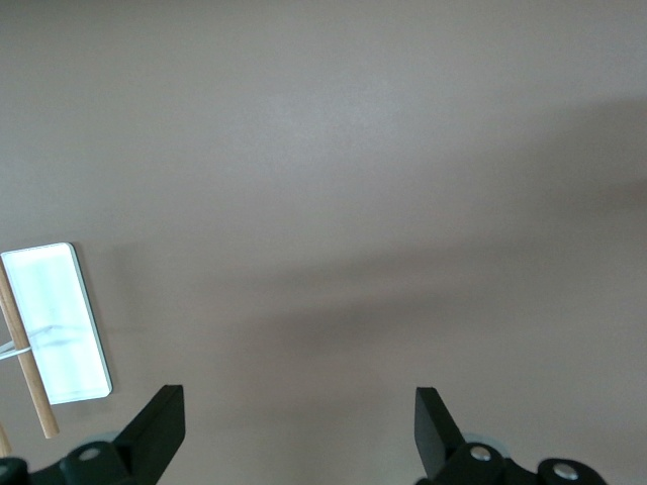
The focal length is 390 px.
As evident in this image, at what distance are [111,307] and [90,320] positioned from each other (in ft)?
0.130

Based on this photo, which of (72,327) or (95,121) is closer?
(95,121)

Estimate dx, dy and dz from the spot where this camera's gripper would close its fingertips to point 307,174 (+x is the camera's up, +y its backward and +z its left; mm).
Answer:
(161, -367, 15)

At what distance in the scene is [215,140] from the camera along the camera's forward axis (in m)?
0.527

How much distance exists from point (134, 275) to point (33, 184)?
0.187m

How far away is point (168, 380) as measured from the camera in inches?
23.74

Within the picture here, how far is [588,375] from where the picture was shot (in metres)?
0.575

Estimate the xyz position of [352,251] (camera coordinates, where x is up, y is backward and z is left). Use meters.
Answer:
(-0.006, -0.551, -0.036)

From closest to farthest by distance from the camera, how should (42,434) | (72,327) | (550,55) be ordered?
(550,55)
(72,327)
(42,434)

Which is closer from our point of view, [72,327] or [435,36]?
[435,36]

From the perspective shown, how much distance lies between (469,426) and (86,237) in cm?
63.8

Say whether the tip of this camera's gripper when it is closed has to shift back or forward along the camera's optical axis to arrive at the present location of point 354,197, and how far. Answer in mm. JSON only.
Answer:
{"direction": "forward", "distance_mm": 371}

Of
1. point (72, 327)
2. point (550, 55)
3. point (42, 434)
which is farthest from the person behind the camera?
point (42, 434)

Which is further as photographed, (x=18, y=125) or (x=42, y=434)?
(x=42, y=434)

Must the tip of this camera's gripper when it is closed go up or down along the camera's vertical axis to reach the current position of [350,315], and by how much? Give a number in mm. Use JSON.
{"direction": "down", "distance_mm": 38}

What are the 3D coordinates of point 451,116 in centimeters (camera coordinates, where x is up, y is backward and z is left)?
(17.0, -50.9, -16.3)

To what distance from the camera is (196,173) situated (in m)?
0.537

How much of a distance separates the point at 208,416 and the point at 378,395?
10.57 inches

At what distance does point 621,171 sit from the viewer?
0.515 m

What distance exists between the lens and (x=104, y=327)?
1.933 feet

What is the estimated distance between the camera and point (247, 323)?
1.899 feet

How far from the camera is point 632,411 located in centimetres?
58.5

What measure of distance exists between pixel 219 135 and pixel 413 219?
0.286 metres

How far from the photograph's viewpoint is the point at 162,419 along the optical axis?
0.130m

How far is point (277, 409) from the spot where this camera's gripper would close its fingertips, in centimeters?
48.6

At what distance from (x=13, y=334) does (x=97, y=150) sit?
10.19 inches

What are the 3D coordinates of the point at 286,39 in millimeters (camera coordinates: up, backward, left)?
(265, -498, 51)
